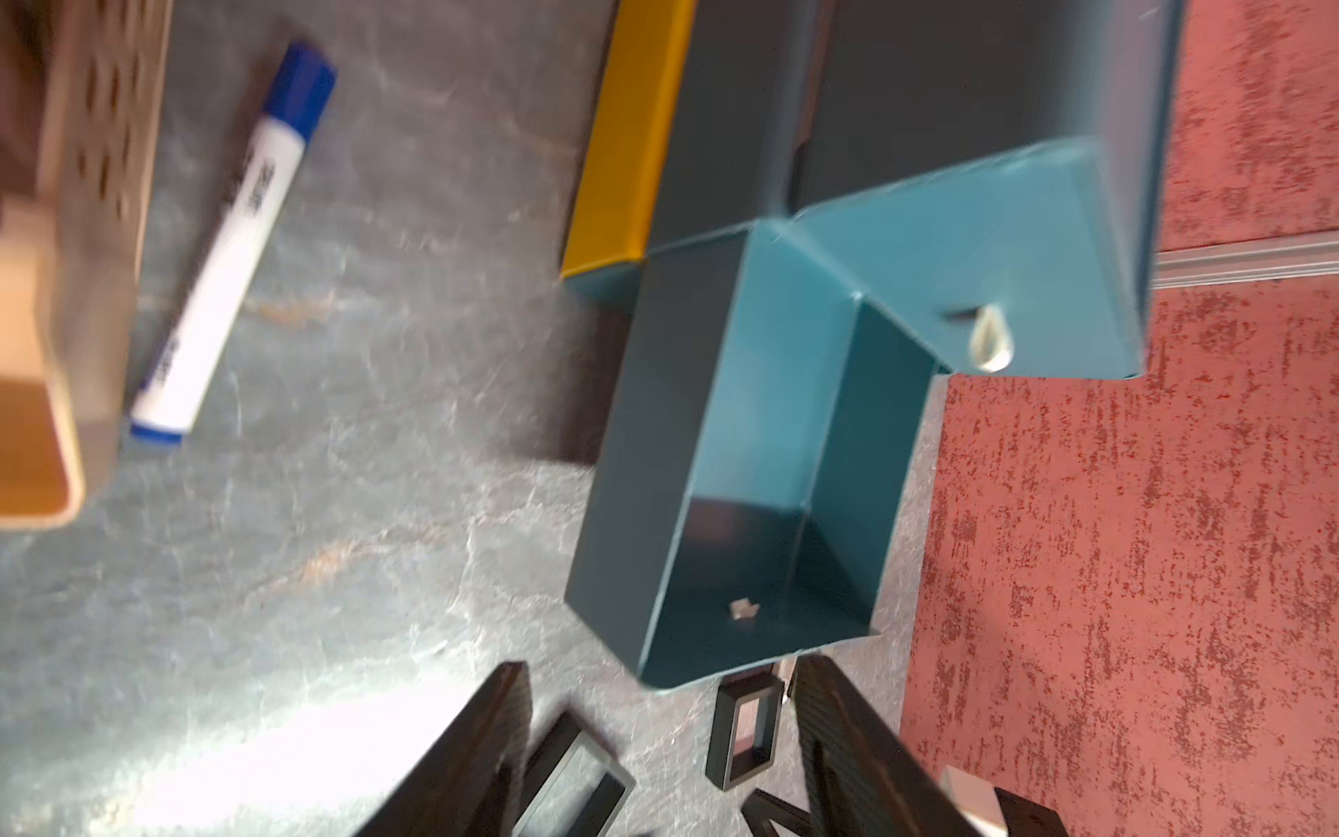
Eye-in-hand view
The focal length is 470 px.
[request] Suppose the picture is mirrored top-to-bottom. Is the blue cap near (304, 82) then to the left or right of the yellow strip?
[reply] left
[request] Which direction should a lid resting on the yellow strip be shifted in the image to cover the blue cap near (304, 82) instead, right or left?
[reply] left
